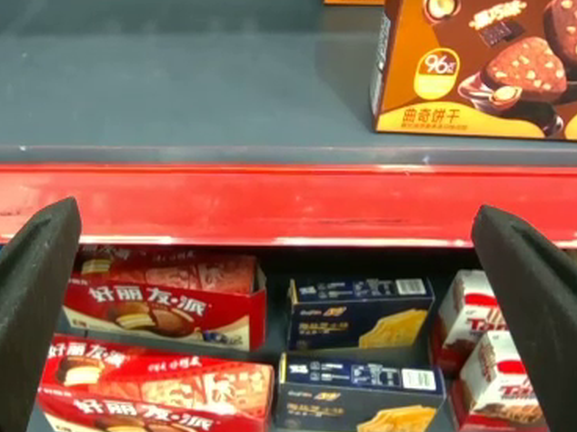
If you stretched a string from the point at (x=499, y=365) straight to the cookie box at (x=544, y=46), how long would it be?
About 369 mm.
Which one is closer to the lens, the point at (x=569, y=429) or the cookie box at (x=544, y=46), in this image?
Looks like the point at (x=569, y=429).
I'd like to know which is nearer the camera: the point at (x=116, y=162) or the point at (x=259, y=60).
The point at (x=116, y=162) is the nearer one.
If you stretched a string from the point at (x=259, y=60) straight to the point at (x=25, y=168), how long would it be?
The distance is about 152 mm.
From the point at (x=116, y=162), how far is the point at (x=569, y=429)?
I get 219 mm.
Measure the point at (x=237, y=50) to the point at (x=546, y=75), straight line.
Looks like 176 mm.
